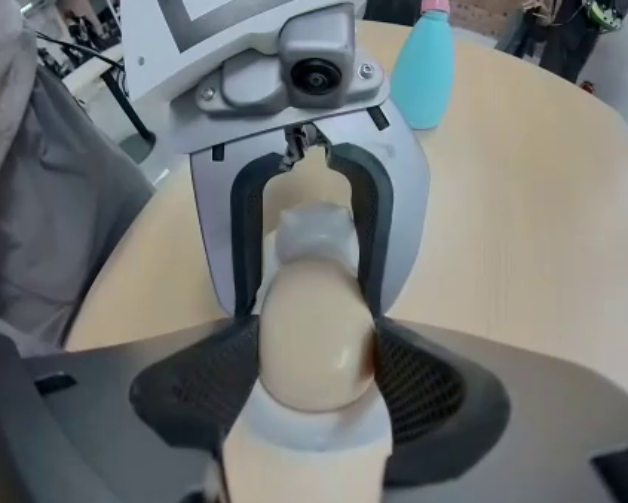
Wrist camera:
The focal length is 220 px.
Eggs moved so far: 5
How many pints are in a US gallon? 8 pints
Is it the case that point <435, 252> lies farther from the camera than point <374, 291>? Yes.
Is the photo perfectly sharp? No, it looks somewhat soft and blurry.
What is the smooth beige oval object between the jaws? It looks like an egg
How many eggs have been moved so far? So far, 5 eggs have been moved.
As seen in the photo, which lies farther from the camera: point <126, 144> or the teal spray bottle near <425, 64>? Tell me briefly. Farther: point <126, 144>
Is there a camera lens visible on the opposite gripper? Yes, there is
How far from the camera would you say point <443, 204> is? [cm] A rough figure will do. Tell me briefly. It's about 23 cm away.
